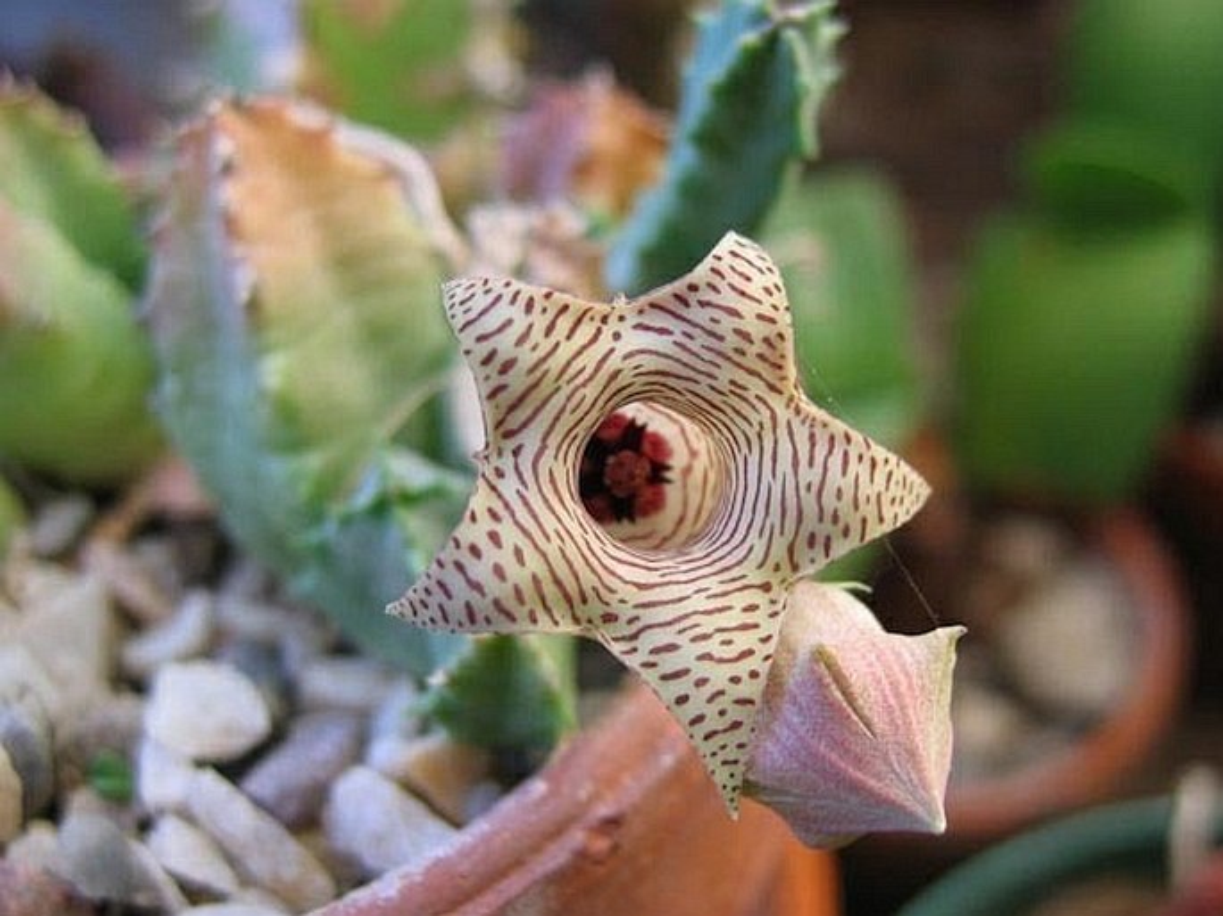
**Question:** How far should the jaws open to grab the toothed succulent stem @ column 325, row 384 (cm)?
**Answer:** 2.7 cm.

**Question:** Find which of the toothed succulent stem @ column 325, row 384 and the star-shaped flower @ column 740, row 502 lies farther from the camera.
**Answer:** The toothed succulent stem.

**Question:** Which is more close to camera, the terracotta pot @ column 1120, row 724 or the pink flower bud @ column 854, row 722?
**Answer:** The pink flower bud.

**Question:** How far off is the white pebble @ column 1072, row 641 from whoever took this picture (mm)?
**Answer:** 391 mm.

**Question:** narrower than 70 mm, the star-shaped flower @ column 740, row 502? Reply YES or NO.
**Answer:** YES.

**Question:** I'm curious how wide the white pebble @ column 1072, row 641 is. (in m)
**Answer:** 0.020 m.

